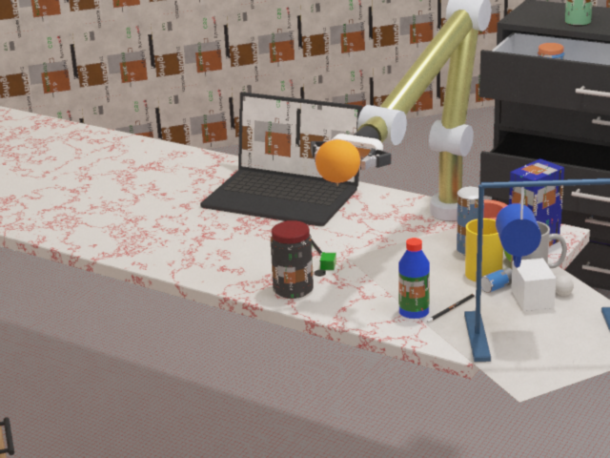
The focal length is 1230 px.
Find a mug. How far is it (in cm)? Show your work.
Location: (518, 232)
Edges: (507, 205), (528, 253)
Apparent size = sqrt((528 - 507)^2 + (253 - 205)^2) = 52 px
True size: about 9.6 cm
Distance = focal length * true size / apparent size = 1230 * 9.6 / 52 = 227.1 cm
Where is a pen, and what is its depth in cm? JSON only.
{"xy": [452, 307], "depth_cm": 230.7}
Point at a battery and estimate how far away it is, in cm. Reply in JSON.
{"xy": [497, 280], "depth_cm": 235.3}
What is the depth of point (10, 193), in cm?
287.1
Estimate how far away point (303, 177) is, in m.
2.851
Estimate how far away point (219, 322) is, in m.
3.711
